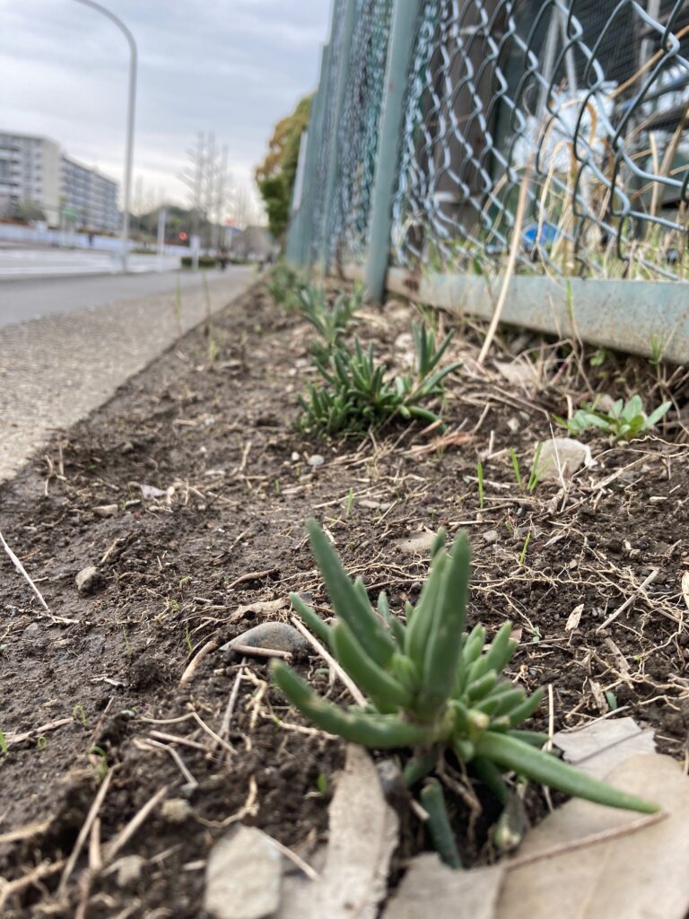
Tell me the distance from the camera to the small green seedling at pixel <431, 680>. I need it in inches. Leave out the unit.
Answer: 10.0
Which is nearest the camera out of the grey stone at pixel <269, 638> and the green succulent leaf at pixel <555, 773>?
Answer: green succulent leaf
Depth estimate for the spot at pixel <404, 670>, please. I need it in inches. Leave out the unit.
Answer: 10.4
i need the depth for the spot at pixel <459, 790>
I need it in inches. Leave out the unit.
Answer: 10.5
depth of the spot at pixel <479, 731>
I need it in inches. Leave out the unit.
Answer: 10.3
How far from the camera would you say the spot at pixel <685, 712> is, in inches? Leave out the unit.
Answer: 11.6
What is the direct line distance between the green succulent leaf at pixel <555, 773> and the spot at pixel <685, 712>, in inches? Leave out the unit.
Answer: 2.5
